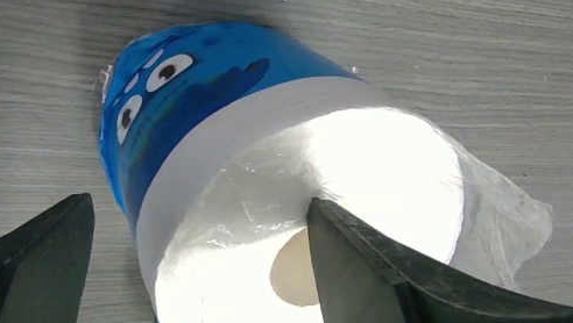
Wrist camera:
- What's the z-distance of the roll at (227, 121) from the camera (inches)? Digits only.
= 5.5
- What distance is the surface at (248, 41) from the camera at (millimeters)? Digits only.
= 179
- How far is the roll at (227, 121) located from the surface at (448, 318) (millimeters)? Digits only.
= 87
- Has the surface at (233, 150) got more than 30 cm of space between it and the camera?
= No.
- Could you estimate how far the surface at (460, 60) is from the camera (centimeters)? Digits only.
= 28.5
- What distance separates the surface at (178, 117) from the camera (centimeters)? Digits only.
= 15.1
